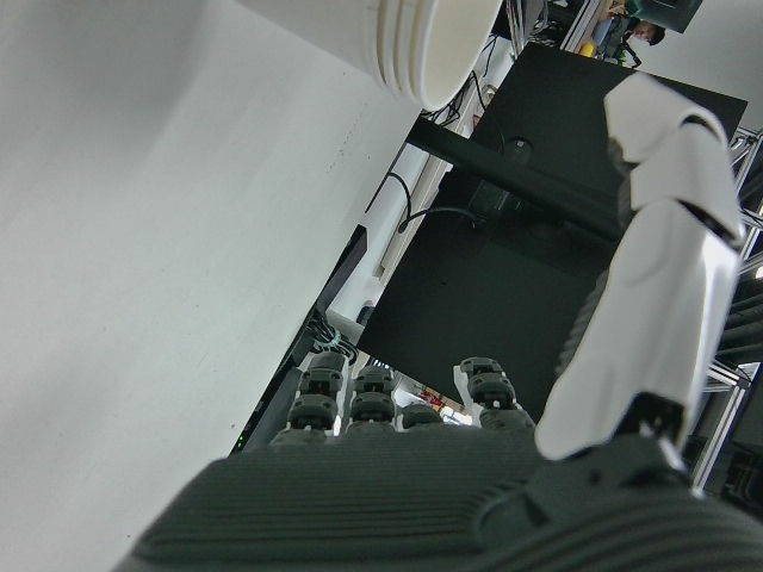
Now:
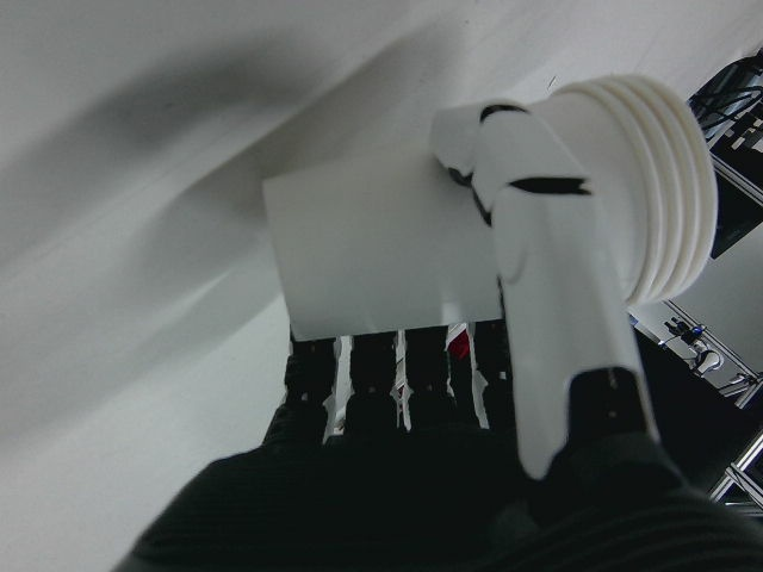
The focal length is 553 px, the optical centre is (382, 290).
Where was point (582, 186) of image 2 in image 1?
on the gripper
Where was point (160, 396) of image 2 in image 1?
[225, 107]
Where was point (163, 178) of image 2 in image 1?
out of view
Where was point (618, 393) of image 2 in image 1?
on the gripper
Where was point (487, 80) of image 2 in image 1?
out of view
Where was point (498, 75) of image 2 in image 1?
out of view
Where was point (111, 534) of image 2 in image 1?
[228, 293]
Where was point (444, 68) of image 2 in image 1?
out of view
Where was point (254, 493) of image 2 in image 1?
on the gripper
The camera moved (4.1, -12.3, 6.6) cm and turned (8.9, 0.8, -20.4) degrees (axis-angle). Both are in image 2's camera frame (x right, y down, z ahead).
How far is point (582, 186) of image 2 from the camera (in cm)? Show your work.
Match in image 1: it moves with the camera, so can't triangulate
Depth by eye ≈ 8.8 cm
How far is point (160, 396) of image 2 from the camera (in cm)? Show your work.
Match in image 1: (225, 107)
Lens distortion: small
Corrected for the turn = (225, 107) rotated by (-8.9, -0.8, 20.4) degrees = (280, 154)
Parallax in y = 154 - 396 = -242 px
Pixels from centre = 154 - 290 = -136 px
Depth = (focal length · move down - pixels from centre · move ahead) / parallax = (553 · (-12.3) - (-136) · 6.6) / (-242) = (-6801.9 - (-897.6)) / (-242) = -5904.3 / (-242) = 24.4 cm
